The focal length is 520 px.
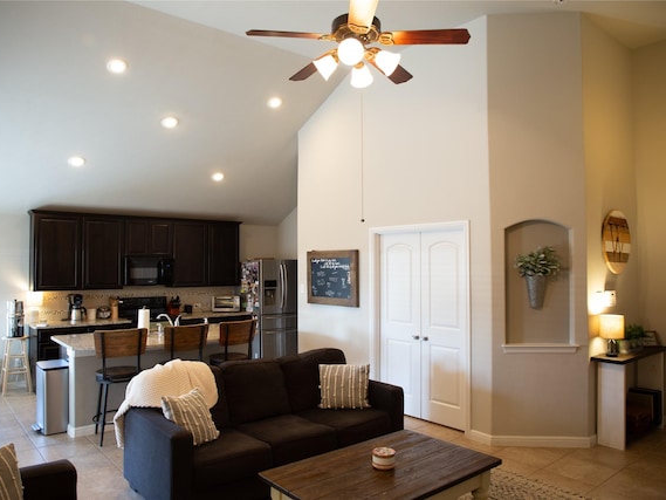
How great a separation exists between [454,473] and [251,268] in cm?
545

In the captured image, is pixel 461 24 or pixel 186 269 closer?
pixel 461 24

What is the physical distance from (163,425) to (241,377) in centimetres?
91

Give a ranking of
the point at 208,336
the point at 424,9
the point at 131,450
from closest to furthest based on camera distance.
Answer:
the point at 131,450
the point at 424,9
the point at 208,336

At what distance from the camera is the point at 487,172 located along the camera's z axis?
471 centimetres

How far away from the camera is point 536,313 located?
4650mm

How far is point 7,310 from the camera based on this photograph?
659cm

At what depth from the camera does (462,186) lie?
4.89 m

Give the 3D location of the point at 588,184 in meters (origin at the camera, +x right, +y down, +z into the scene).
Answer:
(2.21, -0.57, 4.58)

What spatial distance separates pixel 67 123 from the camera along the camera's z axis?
5417 mm

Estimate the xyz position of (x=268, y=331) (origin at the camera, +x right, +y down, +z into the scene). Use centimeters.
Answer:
(-95, 120, 762)

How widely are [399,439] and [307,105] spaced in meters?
4.30

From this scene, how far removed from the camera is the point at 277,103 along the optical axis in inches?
241

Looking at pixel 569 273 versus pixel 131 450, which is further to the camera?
pixel 569 273

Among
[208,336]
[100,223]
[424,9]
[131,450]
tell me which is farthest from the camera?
[100,223]

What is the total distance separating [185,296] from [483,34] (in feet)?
18.9

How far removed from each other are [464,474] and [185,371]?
6.51 feet

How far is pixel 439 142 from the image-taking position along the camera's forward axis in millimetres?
5095

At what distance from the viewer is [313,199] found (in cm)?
651

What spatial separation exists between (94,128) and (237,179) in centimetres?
218

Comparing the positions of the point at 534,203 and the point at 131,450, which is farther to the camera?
the point at 534,203

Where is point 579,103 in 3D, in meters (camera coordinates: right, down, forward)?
(2.14, -1.27, 4.58)

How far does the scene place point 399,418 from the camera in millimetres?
4211
